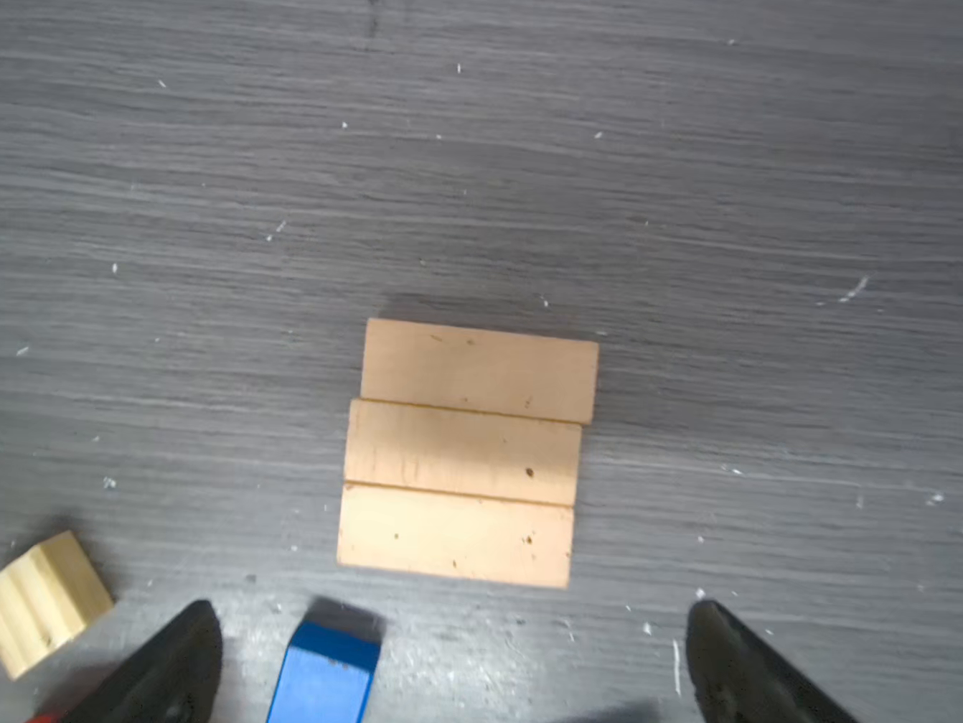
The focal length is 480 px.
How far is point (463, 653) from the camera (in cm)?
16.7
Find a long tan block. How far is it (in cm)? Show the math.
Pixel: (437, 366)
Edges: (364, 358), (596, 384)
Size in pixels = sqrt((596 - 364)**2 + (384 - 358)**2) = 233 px
Real size ~ 7.4 cm
Distance = focal length * real size / size in pixels = 480 * 7.4 / 233 = 15.2 cm
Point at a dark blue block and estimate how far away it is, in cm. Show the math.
Pixel: (331, 662)
Edges: (278, 680), (365, 705)
Size in pixels = sqrt((365 - 278)**2 + (705 - 680)**2) = 91 px
Real size ~ 2.9 cm
Distance = focal length * real size / size in pixels = 480 * 2.9 / 91 = 15.3 cm
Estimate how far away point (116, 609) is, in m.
0.172
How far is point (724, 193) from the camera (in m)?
0.164
